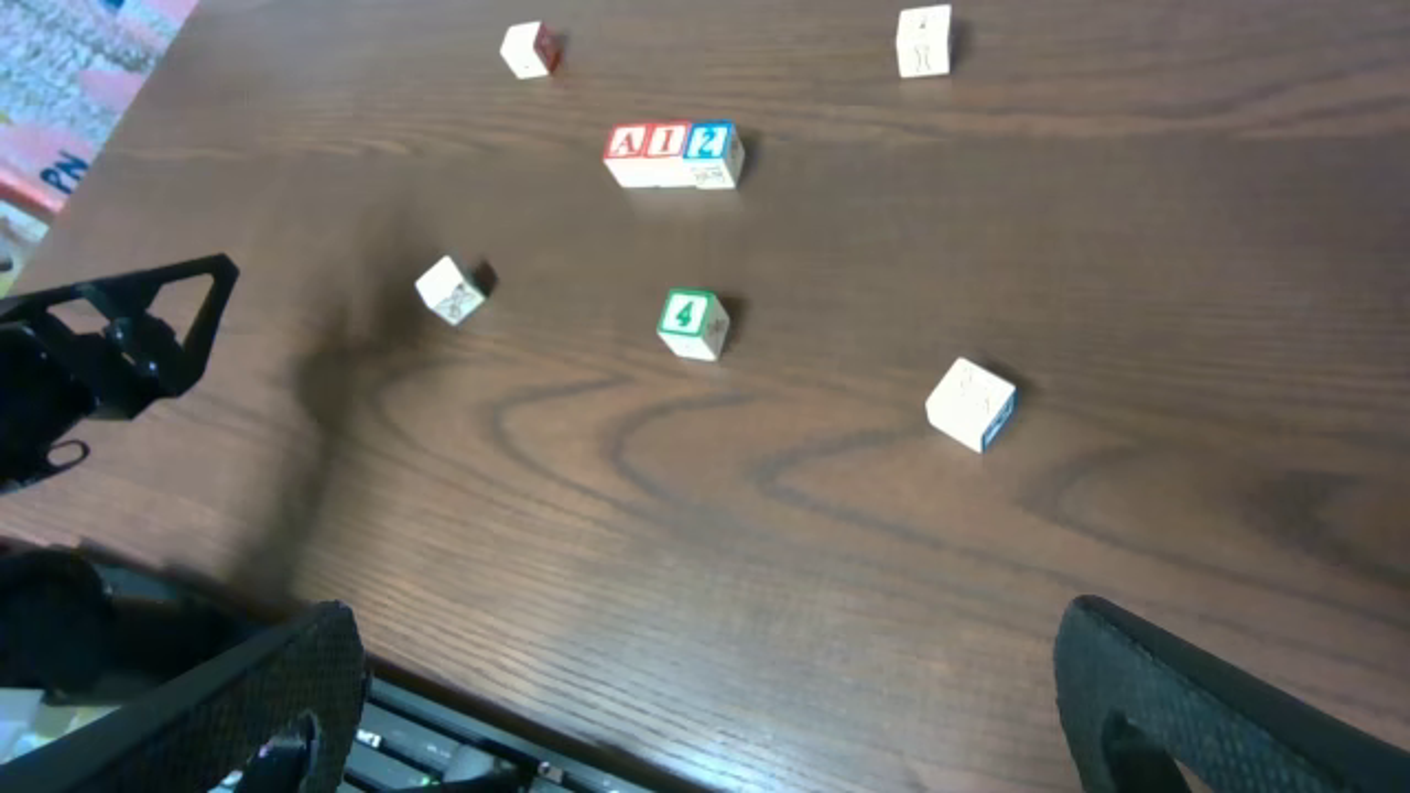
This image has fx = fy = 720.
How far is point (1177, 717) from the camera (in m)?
0.071
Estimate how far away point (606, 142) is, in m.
0.537
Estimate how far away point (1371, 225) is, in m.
0.335
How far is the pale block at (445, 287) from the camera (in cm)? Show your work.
True size ≈ 3.9 cm
Endpoints: (429, 271), (470, 312)
Size in pixels = √((470 - 429)² + (312 - 271)²) = 58 px
Distance = focal length · true size / size in pixels = 720 · 3.9 / 58 = 48.4 cm
